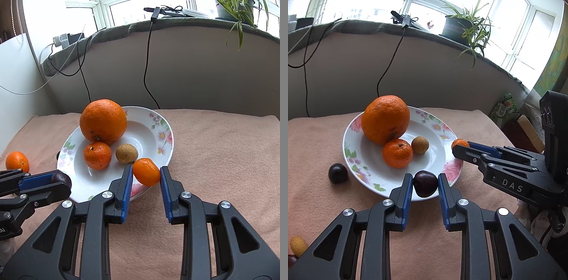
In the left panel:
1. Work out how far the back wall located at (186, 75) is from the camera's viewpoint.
Estimated at 31.5 cm.
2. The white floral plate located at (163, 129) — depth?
Around 18.5 cm.
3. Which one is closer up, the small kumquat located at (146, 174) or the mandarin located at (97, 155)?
Going with the small kumquat.
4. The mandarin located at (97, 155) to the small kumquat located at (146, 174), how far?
8.3 cm
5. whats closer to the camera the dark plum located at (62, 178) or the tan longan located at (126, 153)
The dark plum is closer to the camera.
